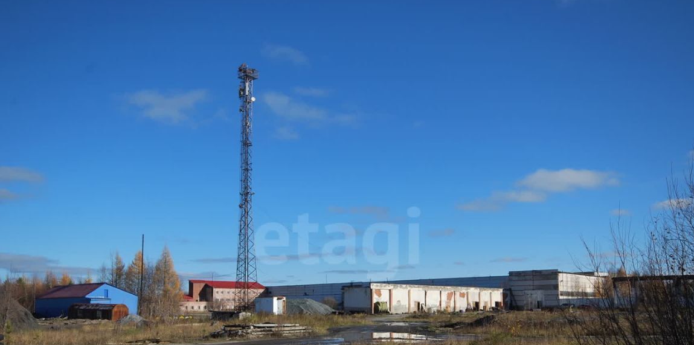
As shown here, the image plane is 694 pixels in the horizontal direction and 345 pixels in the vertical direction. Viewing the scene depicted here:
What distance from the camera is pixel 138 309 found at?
67490 millimetres

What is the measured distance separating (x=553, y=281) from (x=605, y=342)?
233 ft

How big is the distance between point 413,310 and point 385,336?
40338 mm

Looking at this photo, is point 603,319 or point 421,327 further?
point 421,327

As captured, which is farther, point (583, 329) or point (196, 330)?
point (196, 330)

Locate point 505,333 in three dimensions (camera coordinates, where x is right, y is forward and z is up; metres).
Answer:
(5.27, 19.95, -5.36)

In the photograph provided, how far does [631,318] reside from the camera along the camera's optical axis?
8.34m

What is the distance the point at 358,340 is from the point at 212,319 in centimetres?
2414

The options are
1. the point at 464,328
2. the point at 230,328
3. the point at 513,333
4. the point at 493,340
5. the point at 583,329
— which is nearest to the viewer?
the point at 583,329

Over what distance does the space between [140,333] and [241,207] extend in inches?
827

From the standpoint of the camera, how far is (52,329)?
3627 centimetres

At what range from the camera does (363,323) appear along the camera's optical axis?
48.0m

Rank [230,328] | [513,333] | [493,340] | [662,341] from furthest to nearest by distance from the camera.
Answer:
[230,328]
[513,333]
[493,340]
[662,341]

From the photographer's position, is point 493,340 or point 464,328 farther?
point 464,328

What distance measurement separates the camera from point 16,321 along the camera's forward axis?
37.9 meters

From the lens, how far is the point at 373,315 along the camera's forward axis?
6332cm

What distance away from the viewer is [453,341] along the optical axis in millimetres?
23052

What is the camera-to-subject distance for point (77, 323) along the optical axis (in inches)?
1886

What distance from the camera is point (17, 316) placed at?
127 ft

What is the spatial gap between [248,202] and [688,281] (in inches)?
1837

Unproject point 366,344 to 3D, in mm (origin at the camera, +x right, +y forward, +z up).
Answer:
(743, 23016, -6648)

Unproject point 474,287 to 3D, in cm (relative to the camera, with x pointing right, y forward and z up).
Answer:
(1684, 7909, -1526)

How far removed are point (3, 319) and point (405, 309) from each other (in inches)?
1768
